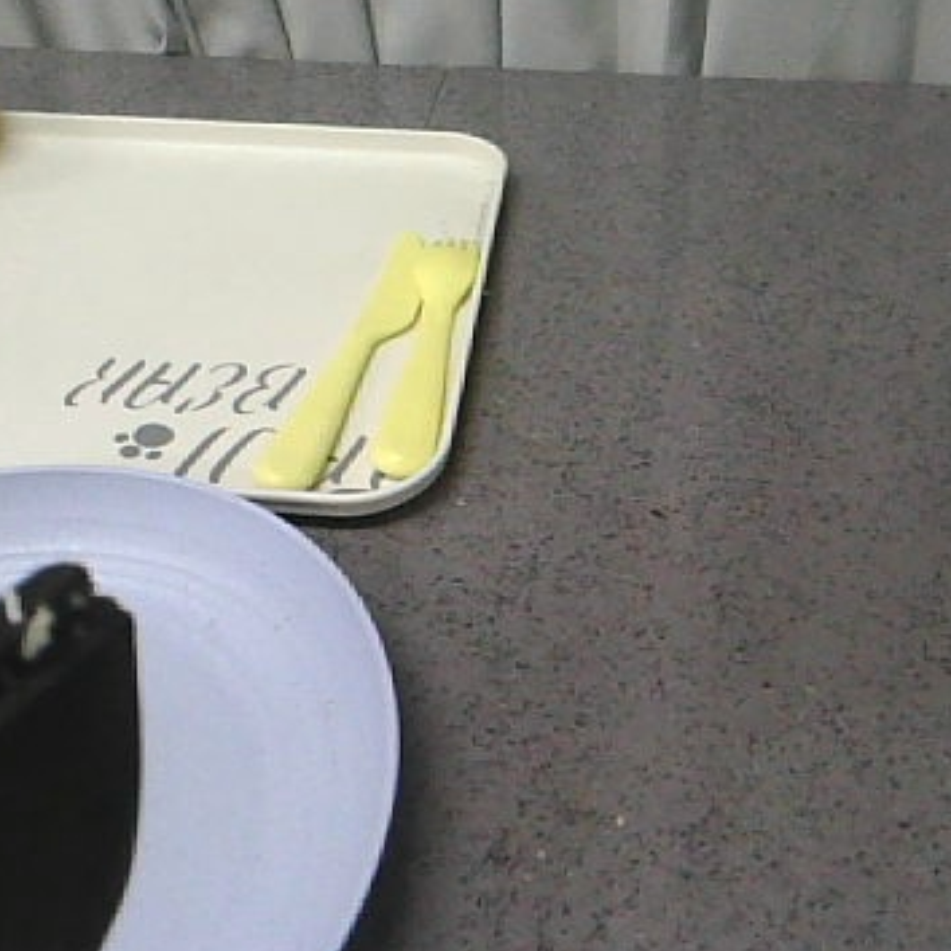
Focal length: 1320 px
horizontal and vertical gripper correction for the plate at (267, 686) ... Left: 76 mm, then down: 163 mm
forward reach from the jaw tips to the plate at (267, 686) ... 208 mm
